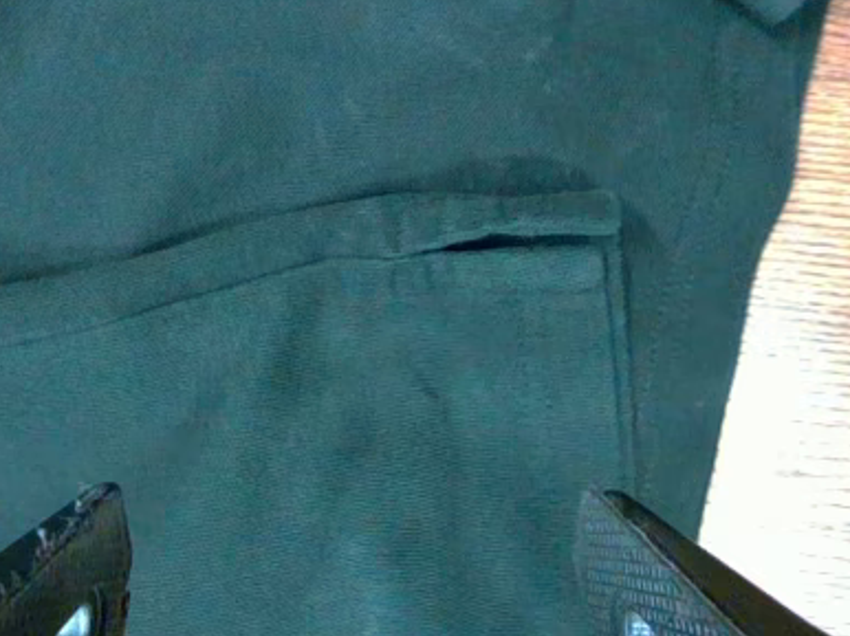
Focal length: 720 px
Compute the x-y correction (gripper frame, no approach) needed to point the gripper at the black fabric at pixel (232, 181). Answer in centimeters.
Left by 3.1 cm / up by 2.1 cm
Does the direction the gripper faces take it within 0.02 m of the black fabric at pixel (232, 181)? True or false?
False
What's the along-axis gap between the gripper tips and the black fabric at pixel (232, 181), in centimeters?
About 7.8 cm
